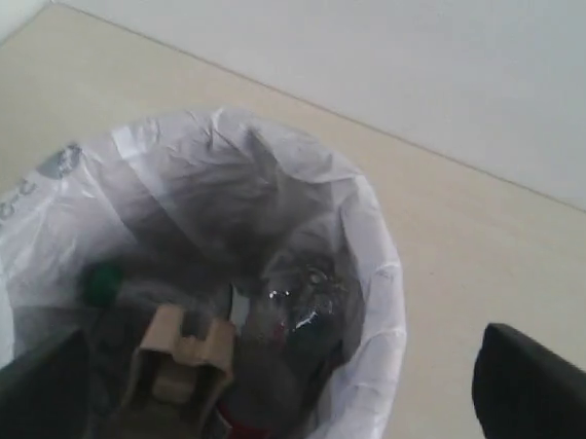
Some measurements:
**Question:** To pick up the green cap, how wide is it across?
**Answer:** Maybe 1.2 in.

**Question:** Which object, the red label or the wastebasket, has more distance to the camera?
**Answer:** The red label is the more distant one.

**Question:** What's the distance to the green cap from the camera position?
**Answer:** Depth: 15.0 in.

